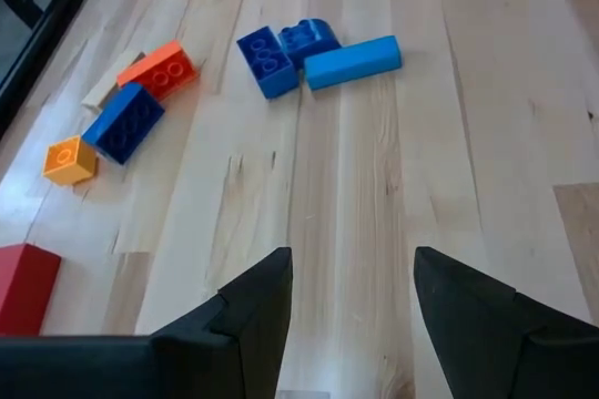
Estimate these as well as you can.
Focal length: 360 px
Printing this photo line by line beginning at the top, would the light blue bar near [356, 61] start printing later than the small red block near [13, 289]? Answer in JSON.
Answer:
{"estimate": "no"}
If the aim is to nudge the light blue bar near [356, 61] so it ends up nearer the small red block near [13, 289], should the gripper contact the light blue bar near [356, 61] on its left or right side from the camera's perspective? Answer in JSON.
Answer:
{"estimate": "right"}
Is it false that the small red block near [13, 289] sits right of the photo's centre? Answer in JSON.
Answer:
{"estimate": "yes"}
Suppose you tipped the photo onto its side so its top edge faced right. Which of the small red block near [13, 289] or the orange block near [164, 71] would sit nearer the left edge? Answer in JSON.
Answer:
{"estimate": "the small red block"}
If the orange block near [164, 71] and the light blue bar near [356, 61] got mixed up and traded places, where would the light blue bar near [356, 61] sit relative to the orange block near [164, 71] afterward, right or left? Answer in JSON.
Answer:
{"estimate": "left"}
